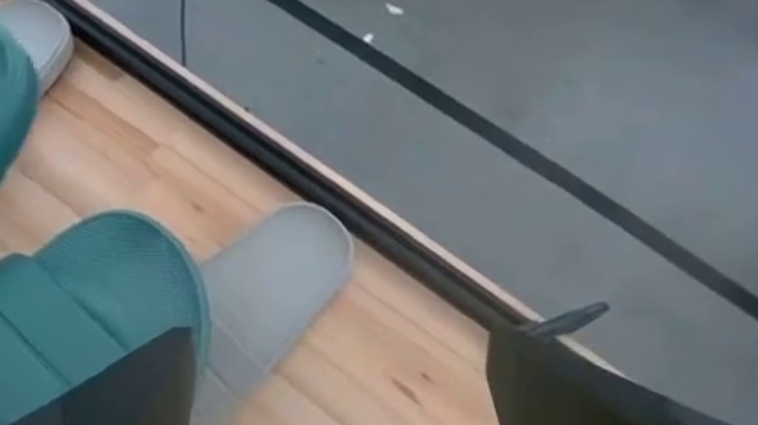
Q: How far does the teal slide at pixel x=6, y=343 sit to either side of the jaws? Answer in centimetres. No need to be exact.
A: Left by 11 cm.
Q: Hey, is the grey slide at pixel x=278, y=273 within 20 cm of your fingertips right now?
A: No.
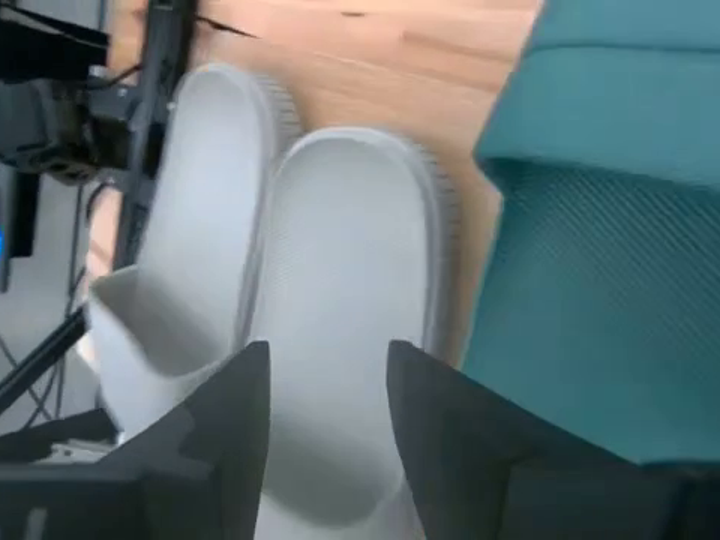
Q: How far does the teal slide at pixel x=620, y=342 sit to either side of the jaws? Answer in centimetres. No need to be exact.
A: Right by 8 cm.
